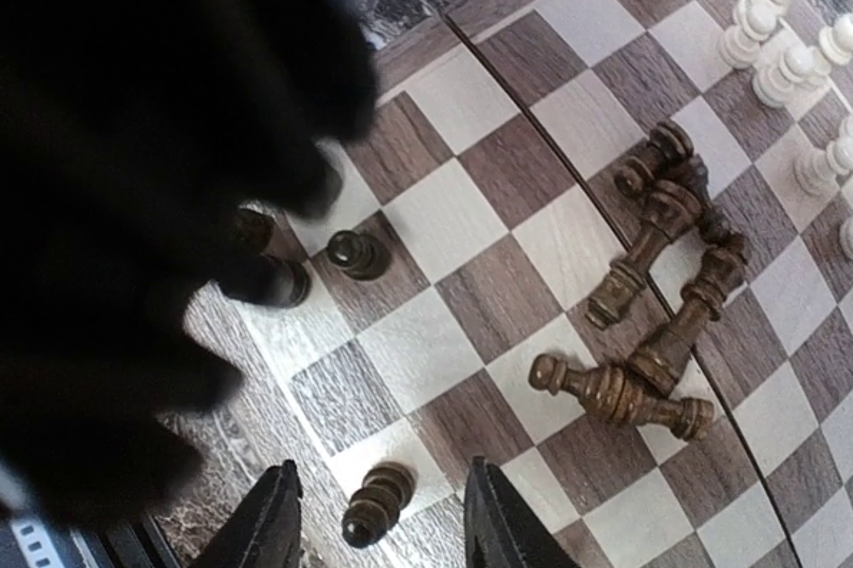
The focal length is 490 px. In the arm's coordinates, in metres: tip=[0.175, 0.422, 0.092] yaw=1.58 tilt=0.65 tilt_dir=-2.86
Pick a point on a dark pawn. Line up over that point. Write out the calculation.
Dark pawn: pixel (376, 505)
Where the gripper would land: (419, 428)
Gap right in the image ~ -0.007 m
Gap up in the image ~ -0.016 m
Image right, in the arm's axes = (cos(yaw), sin(yaw)) = (cos(1.58), sin(1.58)) = (-0.009, 1.000)
Image up, in the arm's axes = (-sin(yaw), cos(yaw)) = (-1.000, -0.009)
Move = gap right * image right + gap up * image up = -0.007 * (-0.009, 1.000) + (-0.016) * (-1.000, -0.009) = (0.016, -0.007) m
New position = tip + move = (0.175, 0.422) + (0.016, -0.007) = (0.191, 0.415) m
Length of the move = sqrt(0.016**2 + (-0.007)**2) = 0.017 m
Lined up before the move (within 0.02 m)? 0.017 < 0.02, so yes
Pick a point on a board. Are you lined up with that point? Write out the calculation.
Board: pixel (516, 98)
Where the gripper would land: (419, 428)
Gap right in the image ~ 0.036 m
Gap up in the image ~ 0.108 m
Image right, in the arm's axes = (cos(yaw), sin(yaw)) = (cos(1.58), sin(1.58)) = (-0.009, 1.000)
Image up, in the arm's axes = (-sin(yaw), cos(yaw)) = (-1.000, -0.009)
Move = gap right * image right + gap up * image up = 0.036 * (-0.009, 1.000) + 0.108 * (-1.000, -0.009) = (-0.108, 0.035) m
New position = tip + move = (0.175, 0.422) + (-0.108, 0.035) = (0.067, 0.457) m
Length of the move = sqrt((-0.108)**2 + 0.035**2) = 0.114 m
Lined up (within 0.02 m)? 0.114 >= 0.02, so no
